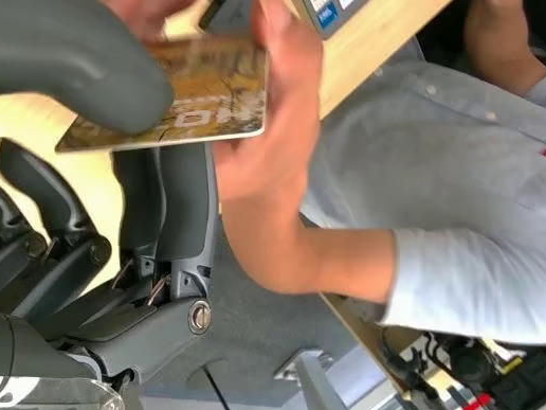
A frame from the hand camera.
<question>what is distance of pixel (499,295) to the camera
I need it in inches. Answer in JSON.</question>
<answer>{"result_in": 15.6}</answer>
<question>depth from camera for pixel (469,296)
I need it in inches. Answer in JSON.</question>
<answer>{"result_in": 15.5}</answer>
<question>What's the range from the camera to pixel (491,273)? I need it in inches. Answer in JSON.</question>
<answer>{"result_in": 15.7}</answer>
